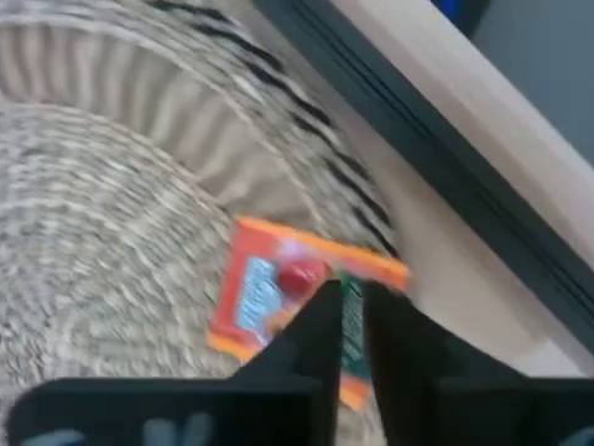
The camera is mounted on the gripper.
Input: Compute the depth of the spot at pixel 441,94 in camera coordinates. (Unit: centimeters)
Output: 14.1 cm
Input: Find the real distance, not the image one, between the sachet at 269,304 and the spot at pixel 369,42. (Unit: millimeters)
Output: 110 mm
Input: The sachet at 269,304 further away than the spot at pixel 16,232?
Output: no
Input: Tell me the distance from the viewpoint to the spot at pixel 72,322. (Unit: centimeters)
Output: 21.3 cm
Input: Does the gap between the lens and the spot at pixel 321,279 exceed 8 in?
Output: no
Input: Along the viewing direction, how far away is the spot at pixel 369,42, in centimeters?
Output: 13.9 cm
